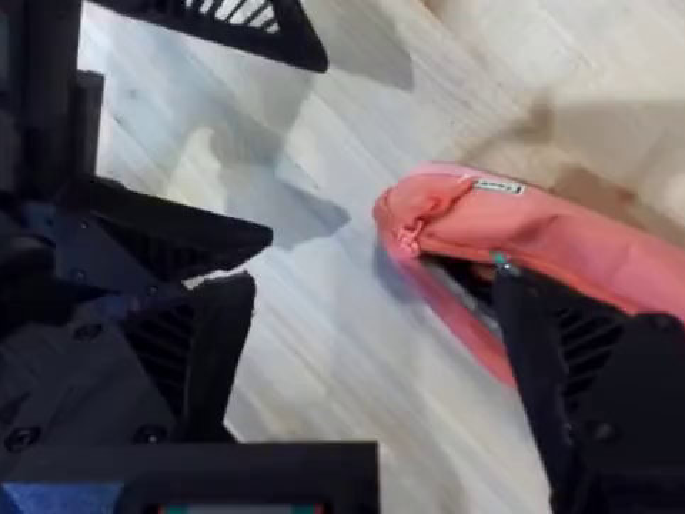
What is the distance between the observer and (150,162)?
17.10 inches

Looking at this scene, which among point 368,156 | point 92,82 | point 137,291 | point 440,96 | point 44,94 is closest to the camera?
point 44,94

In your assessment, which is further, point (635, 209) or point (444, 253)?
point (635, 209)

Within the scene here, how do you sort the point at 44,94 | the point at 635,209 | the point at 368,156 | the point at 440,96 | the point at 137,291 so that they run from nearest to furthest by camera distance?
the point at 44,94 → the point at 137,291 → the point at 635,209 → the point at 440,96 → the point at 368,156

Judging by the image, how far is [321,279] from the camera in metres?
0.400

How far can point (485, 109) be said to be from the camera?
0.327m

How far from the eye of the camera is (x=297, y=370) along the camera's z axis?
0.427 meters

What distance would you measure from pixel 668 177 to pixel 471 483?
25.5 cm

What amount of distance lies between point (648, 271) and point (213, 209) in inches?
12.20

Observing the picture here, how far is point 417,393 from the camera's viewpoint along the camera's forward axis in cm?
39.1

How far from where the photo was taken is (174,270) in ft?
0.904

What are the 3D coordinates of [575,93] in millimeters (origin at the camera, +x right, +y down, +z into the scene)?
(140, -98, 306)

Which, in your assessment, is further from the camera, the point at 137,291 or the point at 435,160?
the point at 435,160

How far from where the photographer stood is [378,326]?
39.1 cm

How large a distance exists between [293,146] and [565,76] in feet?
0.620

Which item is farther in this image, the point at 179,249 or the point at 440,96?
the point at 440,96

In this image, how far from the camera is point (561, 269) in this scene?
264mm

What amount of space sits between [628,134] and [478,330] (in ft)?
0.493

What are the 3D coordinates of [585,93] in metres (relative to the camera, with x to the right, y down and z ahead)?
(0.145, -0.098, 0.304)

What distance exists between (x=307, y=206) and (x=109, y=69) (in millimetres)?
202

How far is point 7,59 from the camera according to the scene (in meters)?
0.192

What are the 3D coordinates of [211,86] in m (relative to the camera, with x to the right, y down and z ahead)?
(-0.098, -0.129, 0.398)

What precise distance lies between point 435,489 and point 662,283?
244 millimetres
